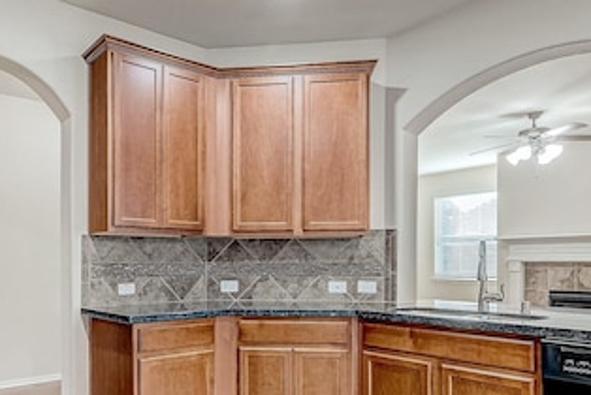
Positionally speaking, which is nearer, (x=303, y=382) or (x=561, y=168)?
(x=303, y=382)

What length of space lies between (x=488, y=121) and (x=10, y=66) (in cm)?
486

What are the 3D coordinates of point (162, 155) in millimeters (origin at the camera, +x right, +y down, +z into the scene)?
(-854, -262, 3314)

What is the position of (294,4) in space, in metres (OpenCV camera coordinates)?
(-0.04, -1.18, 3.50)

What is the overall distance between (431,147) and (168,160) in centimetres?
471

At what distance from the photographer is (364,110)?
3.66 meters

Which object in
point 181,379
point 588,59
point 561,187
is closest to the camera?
point 181,379

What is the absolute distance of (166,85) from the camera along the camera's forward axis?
339 centimetres

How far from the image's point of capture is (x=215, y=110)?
3642 millimetres

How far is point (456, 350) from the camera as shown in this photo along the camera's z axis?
2.70m

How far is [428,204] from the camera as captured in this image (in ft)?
30.6

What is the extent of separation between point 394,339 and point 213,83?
80.4 inches

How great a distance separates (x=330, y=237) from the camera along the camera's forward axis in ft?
12.4

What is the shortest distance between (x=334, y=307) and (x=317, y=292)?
1.79 ft

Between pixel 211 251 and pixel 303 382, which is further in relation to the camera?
pixel 211 251

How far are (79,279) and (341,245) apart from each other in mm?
1836

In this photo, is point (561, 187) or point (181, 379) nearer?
point (181, 379)

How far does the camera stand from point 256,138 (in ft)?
12.0

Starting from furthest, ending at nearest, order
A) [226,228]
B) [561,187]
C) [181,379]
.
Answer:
[561,187] → [226,228] → [181,379]

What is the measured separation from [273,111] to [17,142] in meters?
2.69

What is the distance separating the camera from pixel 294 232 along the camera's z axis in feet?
11.7

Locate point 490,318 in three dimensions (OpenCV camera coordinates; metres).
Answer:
(0.98, 0.64, 2.81)

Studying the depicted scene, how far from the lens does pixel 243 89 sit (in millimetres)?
3694
